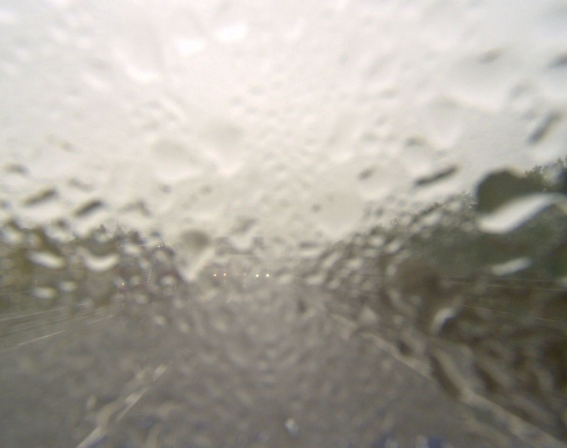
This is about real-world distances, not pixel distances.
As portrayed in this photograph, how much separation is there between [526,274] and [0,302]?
4667 cm

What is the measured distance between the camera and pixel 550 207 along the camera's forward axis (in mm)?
44971

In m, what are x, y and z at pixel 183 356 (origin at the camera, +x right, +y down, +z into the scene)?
(-1.99, 2.61, 7.26)

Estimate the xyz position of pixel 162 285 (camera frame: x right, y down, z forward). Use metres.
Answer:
(-7.58, 3.90, 23.36)

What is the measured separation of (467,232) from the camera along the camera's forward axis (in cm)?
5983

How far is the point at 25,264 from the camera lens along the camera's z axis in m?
29.0

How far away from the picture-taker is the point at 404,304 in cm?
1084

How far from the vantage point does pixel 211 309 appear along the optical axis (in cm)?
754

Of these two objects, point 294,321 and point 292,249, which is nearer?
point 292,249

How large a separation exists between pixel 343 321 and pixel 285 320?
1.78 m

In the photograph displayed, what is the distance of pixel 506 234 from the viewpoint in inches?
1884

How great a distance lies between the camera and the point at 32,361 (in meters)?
6.87

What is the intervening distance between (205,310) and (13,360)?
379 cm

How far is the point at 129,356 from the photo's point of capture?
7222mm

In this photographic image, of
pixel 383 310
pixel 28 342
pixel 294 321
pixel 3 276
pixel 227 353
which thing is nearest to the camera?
pixel 227 353

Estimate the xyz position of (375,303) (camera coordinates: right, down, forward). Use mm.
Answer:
(3516, 3151, 15162)

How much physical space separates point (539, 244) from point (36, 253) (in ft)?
158

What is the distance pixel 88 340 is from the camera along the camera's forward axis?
9.03 m

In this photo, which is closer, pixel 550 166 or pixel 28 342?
pixel 28 342

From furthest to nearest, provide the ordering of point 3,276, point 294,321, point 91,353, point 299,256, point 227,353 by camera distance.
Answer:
point 3,276, point 294,321, point 91,353, point 227,353, point 299,256

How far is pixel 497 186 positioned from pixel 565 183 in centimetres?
1654

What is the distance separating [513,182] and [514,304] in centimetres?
5970

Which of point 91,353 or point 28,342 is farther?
point 28,342
